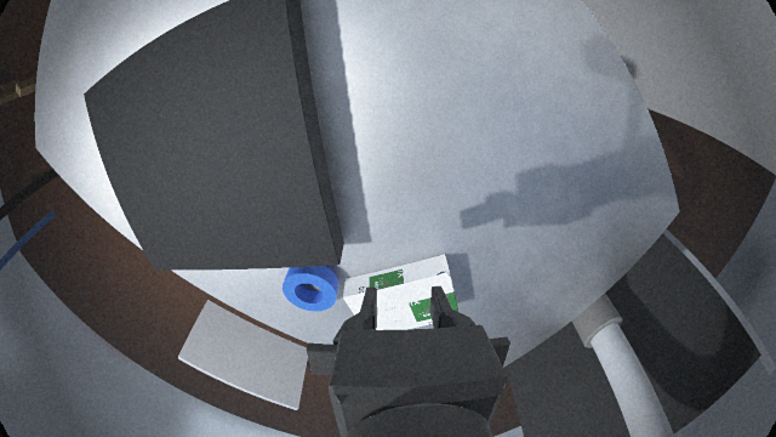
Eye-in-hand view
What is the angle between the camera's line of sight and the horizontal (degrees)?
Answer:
58
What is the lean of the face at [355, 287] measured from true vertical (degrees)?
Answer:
0
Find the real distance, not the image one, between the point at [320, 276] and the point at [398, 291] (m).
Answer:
0.078
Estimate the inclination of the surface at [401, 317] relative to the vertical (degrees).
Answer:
90
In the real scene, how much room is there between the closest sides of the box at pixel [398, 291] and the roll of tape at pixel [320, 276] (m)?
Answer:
0.009
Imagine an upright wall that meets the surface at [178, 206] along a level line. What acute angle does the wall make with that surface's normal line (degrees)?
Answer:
0
